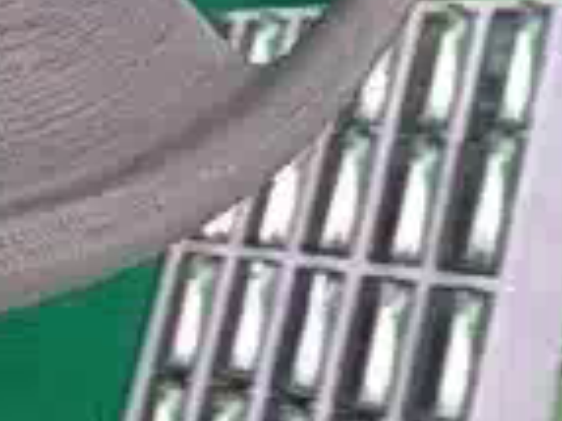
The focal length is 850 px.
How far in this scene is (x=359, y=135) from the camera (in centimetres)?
49.8

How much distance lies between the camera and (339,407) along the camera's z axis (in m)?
0.453

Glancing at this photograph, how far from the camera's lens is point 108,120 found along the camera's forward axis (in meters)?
0.155

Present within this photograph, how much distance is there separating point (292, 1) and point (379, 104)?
0.184m

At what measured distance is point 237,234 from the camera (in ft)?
1.712

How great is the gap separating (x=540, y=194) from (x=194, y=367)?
221 mm

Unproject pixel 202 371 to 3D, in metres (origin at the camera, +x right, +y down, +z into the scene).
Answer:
(-0.047, 0.096, 0.499)

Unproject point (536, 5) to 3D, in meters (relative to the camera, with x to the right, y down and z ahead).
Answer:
(0.137, -0.110, 0.475)

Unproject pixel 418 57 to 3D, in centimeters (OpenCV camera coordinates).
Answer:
(7.8, -8.7, 50.1)

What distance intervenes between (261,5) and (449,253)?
10.16 inches

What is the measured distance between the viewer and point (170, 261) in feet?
1.775

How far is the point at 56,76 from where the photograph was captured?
15.1 cm

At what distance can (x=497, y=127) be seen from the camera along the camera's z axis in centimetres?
45.6

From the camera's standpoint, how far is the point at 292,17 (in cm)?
55.9

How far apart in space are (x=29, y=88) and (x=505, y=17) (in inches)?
15.15

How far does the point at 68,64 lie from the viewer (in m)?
0.153

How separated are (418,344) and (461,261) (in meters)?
0.049
